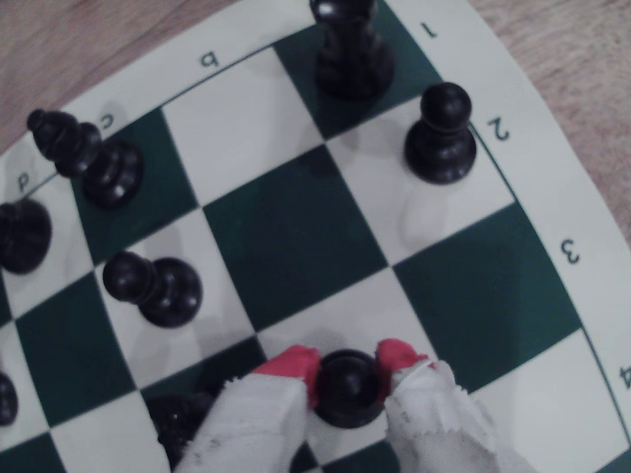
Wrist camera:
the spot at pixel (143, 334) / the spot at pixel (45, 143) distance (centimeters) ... 5.8
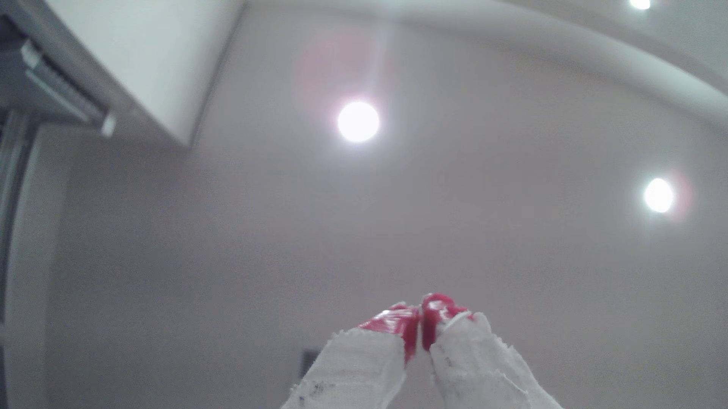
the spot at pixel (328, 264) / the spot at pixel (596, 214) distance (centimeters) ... 58.4
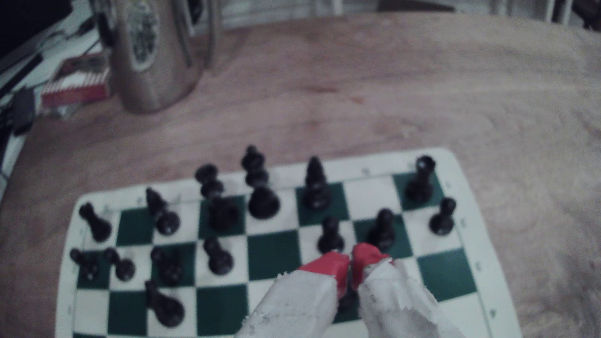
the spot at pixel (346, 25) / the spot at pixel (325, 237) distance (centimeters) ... 32.5
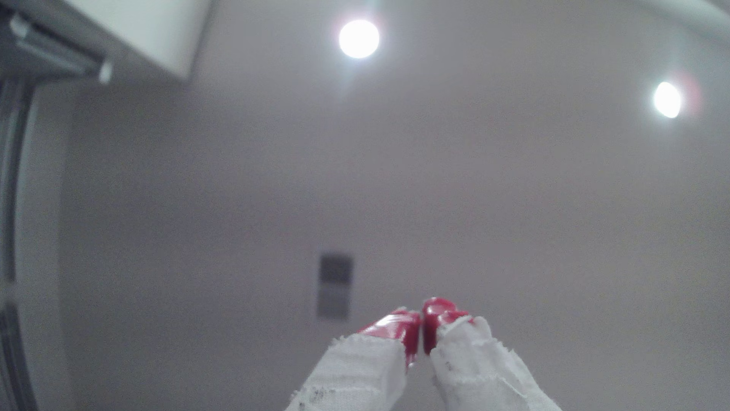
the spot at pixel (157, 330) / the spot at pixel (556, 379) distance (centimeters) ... 96.6
